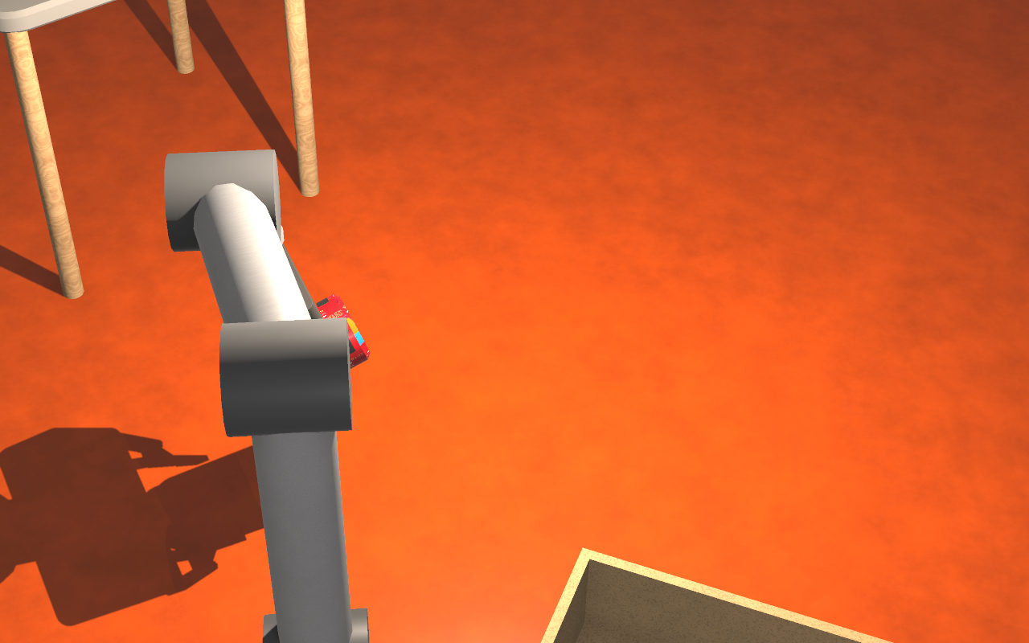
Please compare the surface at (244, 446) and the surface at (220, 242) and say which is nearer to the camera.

The surface at (220, 242)

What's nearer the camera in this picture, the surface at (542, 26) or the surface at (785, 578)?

The surface at (785, 578)

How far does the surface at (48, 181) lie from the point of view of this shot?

2.13 m

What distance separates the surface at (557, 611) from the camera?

1.76 m

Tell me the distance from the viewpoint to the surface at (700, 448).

2.09 m

